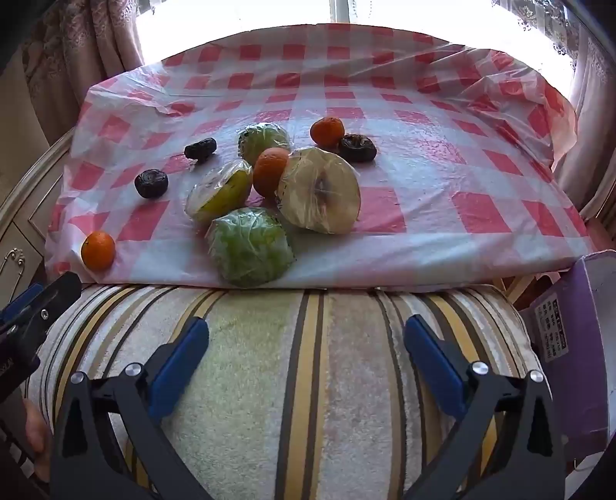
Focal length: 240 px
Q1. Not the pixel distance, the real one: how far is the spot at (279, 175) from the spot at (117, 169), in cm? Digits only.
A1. 35.6

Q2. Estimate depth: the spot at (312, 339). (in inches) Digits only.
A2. 4.7

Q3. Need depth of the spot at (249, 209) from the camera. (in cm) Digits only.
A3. 15.6

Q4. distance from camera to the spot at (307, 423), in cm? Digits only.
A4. 8.1

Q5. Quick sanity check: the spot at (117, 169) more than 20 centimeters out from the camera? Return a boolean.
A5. True

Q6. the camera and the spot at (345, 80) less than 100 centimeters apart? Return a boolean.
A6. True

